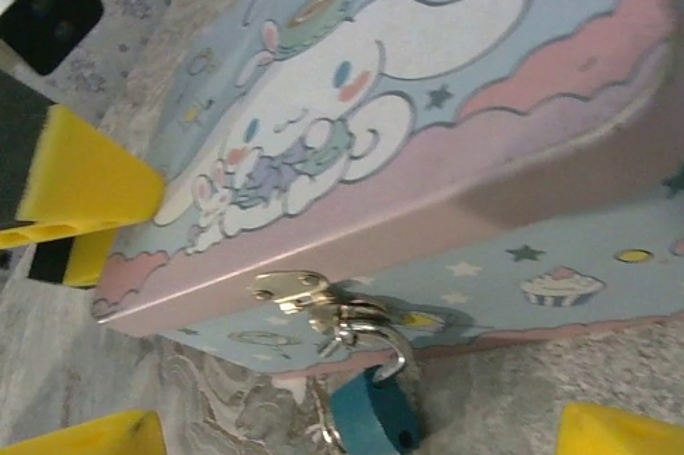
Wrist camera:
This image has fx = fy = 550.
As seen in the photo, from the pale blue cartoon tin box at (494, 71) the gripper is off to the left.
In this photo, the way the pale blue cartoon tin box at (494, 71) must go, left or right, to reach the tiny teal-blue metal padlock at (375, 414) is left.
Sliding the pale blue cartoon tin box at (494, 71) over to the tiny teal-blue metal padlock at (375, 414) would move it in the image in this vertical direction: down.
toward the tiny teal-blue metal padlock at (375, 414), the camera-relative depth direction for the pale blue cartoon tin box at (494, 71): farther
